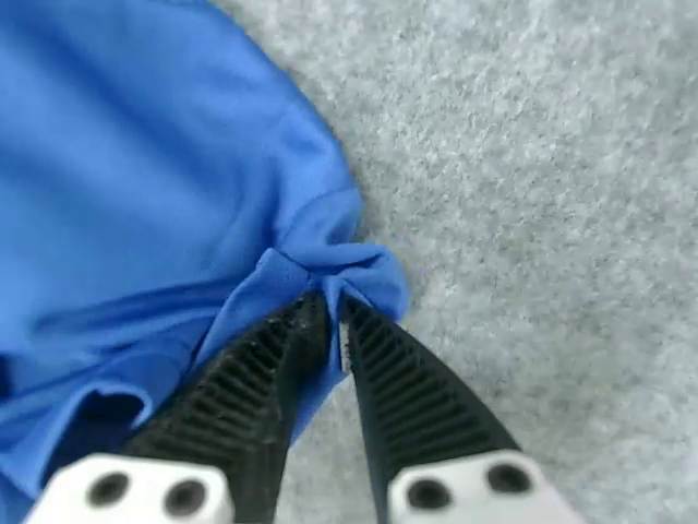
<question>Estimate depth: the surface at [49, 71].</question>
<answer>122 mm.</answer>
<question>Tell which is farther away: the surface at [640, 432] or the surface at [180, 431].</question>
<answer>The surface at [640, 432].</answer>
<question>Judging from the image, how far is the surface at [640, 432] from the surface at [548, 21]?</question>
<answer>135 mm.</answer>
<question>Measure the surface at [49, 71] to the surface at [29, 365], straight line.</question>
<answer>80 mm.</answer>
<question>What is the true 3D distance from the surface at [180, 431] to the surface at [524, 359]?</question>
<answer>110 mm.</answer>
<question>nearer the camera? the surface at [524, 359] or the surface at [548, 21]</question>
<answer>The surface at [548, 21].</answer>
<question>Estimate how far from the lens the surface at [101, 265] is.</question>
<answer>136 mm.</answer>
